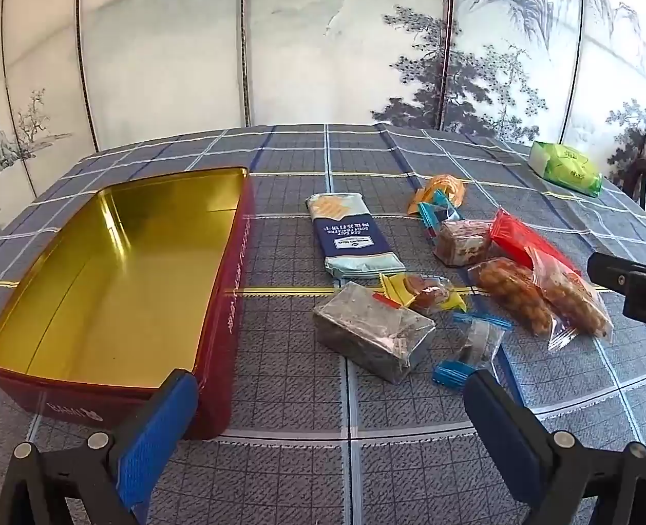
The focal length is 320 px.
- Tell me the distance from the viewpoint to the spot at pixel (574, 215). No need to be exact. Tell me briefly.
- 0.34 m or so.
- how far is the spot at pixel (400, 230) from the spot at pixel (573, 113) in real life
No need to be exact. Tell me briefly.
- Somewhere around 0.99 m.
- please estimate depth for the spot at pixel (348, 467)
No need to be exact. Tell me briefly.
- About 0.13 m from the camera.
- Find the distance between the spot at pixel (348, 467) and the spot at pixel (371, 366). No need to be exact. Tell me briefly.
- Around 0.06 m.
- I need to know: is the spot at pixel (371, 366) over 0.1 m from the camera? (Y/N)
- Y
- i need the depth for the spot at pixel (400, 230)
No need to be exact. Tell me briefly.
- It's roughly 0.30 m from the lens.
